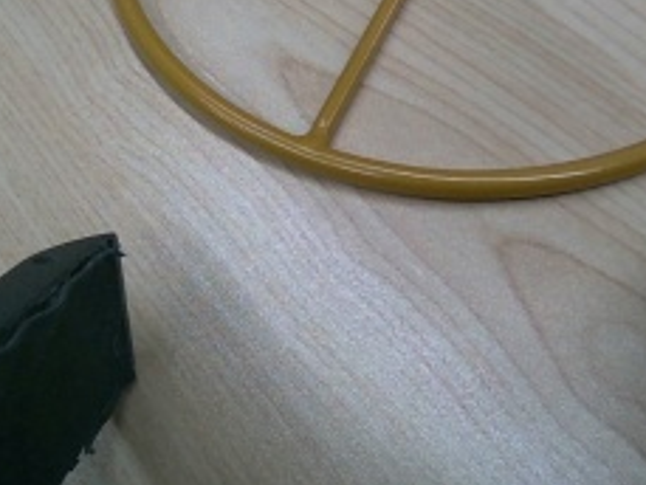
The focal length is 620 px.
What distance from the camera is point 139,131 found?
120 millimetres

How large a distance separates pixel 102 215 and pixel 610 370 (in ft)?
0.29

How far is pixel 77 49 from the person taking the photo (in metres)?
0.13

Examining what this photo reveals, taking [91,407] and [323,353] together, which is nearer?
[91,407]

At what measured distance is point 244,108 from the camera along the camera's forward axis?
0.395 ft

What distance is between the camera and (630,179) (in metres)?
0.11

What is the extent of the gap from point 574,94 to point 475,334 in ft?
0.17

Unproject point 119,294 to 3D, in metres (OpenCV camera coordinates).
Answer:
(-0.026, 0.007, 0.083)

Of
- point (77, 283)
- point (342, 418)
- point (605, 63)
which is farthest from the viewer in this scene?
point (605, 63)

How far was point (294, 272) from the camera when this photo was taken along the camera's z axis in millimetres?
105

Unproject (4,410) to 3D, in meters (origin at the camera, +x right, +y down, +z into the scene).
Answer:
(-0.030, 0.016, 0.062)

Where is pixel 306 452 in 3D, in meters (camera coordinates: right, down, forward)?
(-0.002, 0.031, 0.093)

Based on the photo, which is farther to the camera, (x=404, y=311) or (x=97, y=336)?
(x=404, y=311)

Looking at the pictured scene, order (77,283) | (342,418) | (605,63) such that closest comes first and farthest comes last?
(77,283), (342,418), (605,63)

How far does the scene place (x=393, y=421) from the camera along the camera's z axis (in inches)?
3.68

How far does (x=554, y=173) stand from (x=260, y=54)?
0.06 metres

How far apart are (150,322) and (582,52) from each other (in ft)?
0.32

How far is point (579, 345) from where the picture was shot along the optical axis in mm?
96

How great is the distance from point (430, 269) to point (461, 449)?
0.03 metres

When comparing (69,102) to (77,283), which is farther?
(69,102)

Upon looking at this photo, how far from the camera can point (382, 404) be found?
3.73 inches

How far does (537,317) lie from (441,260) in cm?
1.8

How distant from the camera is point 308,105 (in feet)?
0.39
